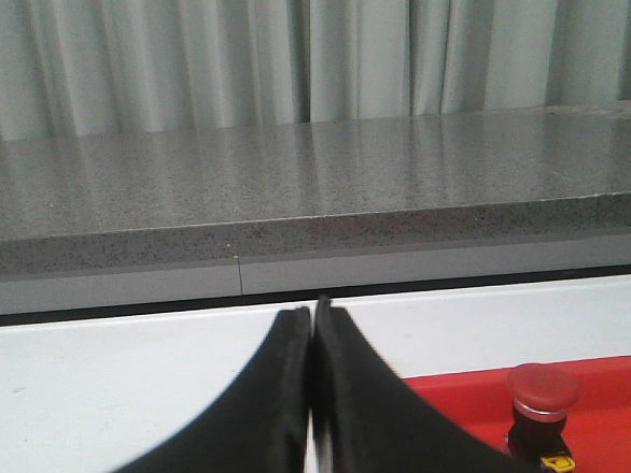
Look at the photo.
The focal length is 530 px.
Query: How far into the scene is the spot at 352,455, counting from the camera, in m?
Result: 0.067
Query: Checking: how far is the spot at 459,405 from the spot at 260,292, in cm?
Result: 26.6
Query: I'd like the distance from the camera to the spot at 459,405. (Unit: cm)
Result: 38.4
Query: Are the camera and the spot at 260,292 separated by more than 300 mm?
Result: Yep
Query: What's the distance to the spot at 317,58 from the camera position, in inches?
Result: 38.5
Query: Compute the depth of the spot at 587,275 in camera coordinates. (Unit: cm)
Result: 60.1
